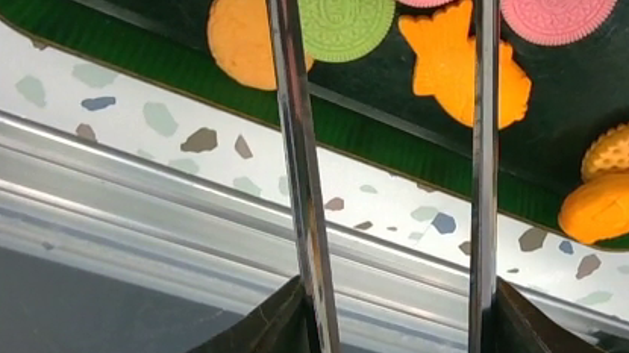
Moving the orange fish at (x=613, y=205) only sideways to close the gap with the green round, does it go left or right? left
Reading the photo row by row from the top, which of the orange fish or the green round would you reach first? the green round
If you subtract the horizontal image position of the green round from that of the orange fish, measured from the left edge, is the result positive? yes
